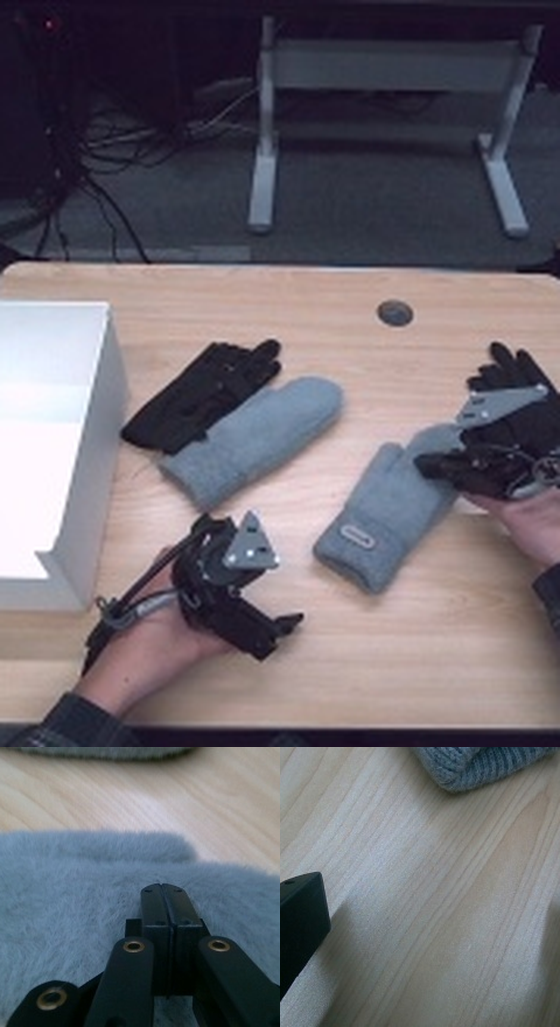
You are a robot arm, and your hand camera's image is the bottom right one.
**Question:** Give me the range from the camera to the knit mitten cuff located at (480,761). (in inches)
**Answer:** 4.4

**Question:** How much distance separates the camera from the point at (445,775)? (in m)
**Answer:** 0.106

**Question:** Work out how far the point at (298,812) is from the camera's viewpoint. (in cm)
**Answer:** 11.9

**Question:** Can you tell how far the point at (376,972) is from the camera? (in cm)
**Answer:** 9.1

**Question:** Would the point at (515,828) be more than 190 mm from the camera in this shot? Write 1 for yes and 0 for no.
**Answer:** 0

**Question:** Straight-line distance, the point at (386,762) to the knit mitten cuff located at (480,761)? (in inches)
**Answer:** 1.9

